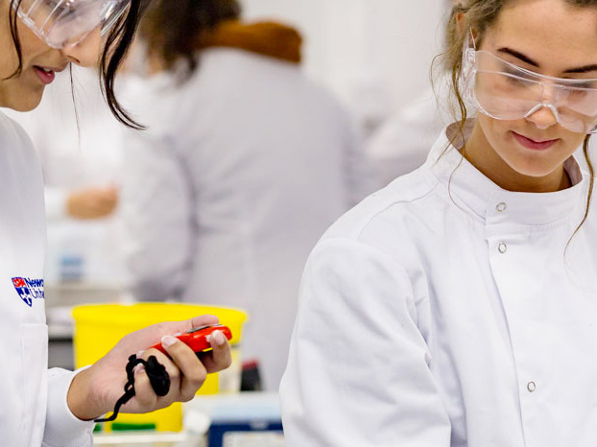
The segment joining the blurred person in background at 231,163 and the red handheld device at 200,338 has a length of 1.4 m.
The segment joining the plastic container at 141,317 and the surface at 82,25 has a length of 0.5 m.
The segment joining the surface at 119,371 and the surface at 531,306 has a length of 0.5 m.
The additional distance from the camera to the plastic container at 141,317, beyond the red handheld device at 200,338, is 0.3 m.
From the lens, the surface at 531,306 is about 1.9 m away.
